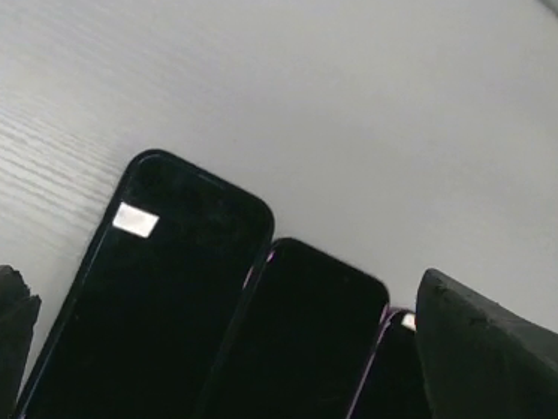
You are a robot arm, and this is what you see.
how far is it the surface at (442, 30) to the surface at (455, 118)
[centimetres] Number only.

5.0

what is distance of the surface at (425, 105) to the camera
[centimetres] Number only.

35.7

Camera-wise, the surface at (111, 163) or the surface at (442, 30), which is closer?

surface at (111, 163)

Guess how far the surface at (455, 118) is from the lens. [centimetres] Number only.

36.4

Who's closer to the camera, the surface at (65, 187) or the surface at (386, 332)?

surface at (65, 187)

Camera-to-surface at (193, 226) range in centimetres? Number only.

29.6

Give the 3D distance separating the surface at (65, 187) and the surface at (193, 226). [centimetres] Number only.

6.0

